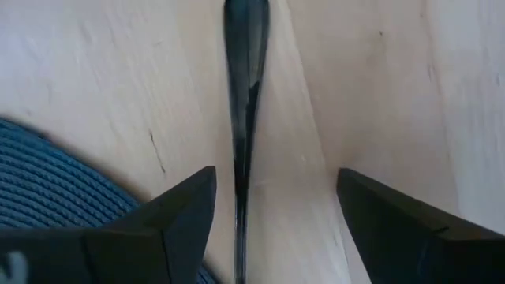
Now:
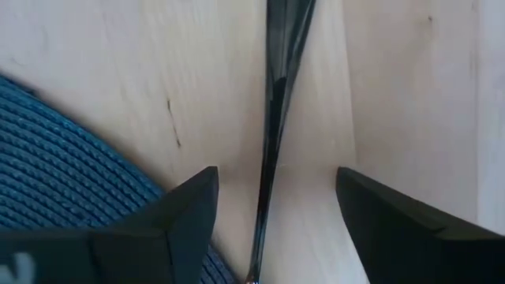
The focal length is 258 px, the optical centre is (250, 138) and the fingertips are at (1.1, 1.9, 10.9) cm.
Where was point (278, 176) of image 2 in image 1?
[254, 194]
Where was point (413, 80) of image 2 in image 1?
[372, 91]
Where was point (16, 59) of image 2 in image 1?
[30, 111]
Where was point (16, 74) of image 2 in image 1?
[31, 124]
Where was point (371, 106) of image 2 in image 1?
[334, 120]
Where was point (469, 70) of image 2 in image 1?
[428, 76]
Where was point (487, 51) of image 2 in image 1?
[445, 58]
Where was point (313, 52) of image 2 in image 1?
[273, 75]
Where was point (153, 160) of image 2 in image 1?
[142, 187]
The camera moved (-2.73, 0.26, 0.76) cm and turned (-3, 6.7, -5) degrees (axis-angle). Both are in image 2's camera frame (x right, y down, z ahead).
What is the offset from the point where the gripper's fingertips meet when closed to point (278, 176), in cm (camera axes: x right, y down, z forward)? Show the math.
Same point in image 1: (254, 194)
Lens distortion: small
With the camera's turn undone = (254, 194) rotated by (3, -6.7, 5) degrees = (220, 179)
Parallax in x = 220 - 278 = -58 px
Pixels from centre = 220 - 250 = -30 px
Depth = (focal length * move right - pixels from centre * move ahead) / parallax = (258 * (-2.73) - (-30) * 0.76) / (-58) = (-704.34 - (-22.8)) / (-58) = -681.54 / (-58) = 11.8 cm
Right of the camera = (x - centre x) * depth / focal length = (278 - 250) * 11.8 / 258 = 1.3 cm
Down from the camera = (y - centre y) * depth / focal length = (176 - 138) * 11.8 / 258 = 1.7 cm
From the fingertips = (right, down, depth) - fingertips = (1.3, 1.7, 11.8) - (1.1, 1.9, 10.9) = (0.2, -0.2, 0.9) cm
Between the fingers? maybe
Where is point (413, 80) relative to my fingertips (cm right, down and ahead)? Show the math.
Same point in image 1: (372, 91)
Lens distortion: small
With the camera's turn undone = (372, 91) rotated by (3, -6.7, 5) degrees = (342, 89)
Parallax in x = 342 - 413 = -71 px
Pixels from centre = 342 - 250 = 92 px
Depth = (focal length * move right - pixels from centre * move ahead) / parallax = (258 * (-2.73) - 92 * 0.76) / (-71) = (-704.34 - 69.92) / (-71) = -774.26 / (-71) = 10.9 cm
Right of the camera = (x - centre x) * depth / focal length = (413 - 250) * 10.9 / 258 = 6.9 cm
Down from the camera = (y - centre y) * depth / focal length = (80 - 138) * 10.9 / 258 = -2.5 cm
From the fingertips = (right, down, depth) - fingertips = (6.9, -2.5, 10.9) - (1.1, 1.9, 10.9) = (5.8, -4.4, 0.0) cm
Between the fingers? no
